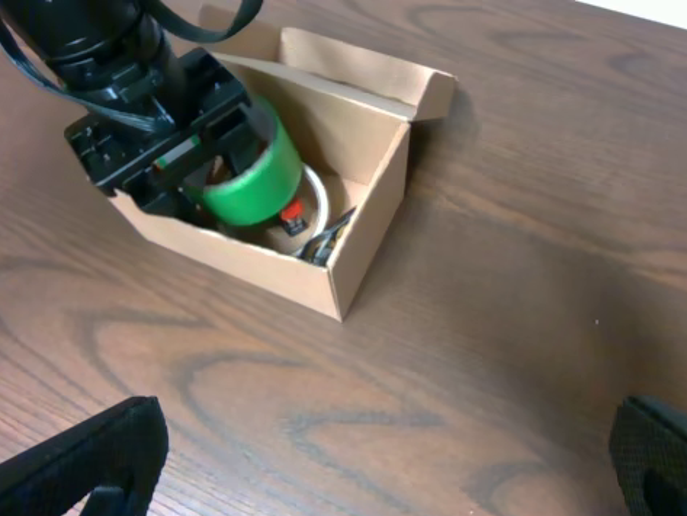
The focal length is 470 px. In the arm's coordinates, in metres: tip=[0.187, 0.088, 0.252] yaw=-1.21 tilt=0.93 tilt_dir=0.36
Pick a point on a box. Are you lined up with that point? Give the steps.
Box: at (349, 95)
Going straight down, the gripper lands at: (385, 493)
Offset right in the picture ≈ -0.028 m
Offset up in the picture ≈ 0.263 m
Picture right, in the arm's axes = (cos(yaw), sin(yaw)) = (cos(-1.21), sin(-1.21)) = (0.353, -0.936)
Picture up, in the arm's axes = (-sin(yaw), cos(yaw)) = (0.936, 0.353)
Move = offset right × picture right + offset up × picture up = -0.028 × (0.353, -0.936) + 0.263 × (0.936, 0.353) = (0.236, 0.119) m
Target = tip + move = (0.187, 0.088) + (0.236, 0.119) = (0.423, 0.207) m
Distance to move = √(0.236² + 0.119²) = 0.264 m
Lined up (within 0.02 m)? 0.264 ≥ 0.02, so no
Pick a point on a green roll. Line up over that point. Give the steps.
Green roll: at (246, 201)
Going straight down, the gripper lands at: (385, 493)
Offset right in the picture ≈ -0.096 m
Offset up in the picture ≈ 0.175 m
Picture right, in the arm's axes = (cos(yaw), sin(yaw)) = (cos(-1.21), sin(-1.21)) = (0.353, -0.936)
Picture up, in the arm's axes = (-sin(yaw), cos(yaw)) = (0.936, 0.353)
Move = offset right × picture right + offset up × picture up = -0.096 × (0.353, -0.936) + 0.175 × (0.936, 0.353) = (0.130, 0.152) m
Target = tip + move = (0.187, 0.088) + (0.130, 0.152) = (0.317, 0.240) m
Distance to move = √(0.130² + 0.152²) = 0.200 m
Lined up before moving (within 0.02 m)? 0.200 ≥ 0.02, so no
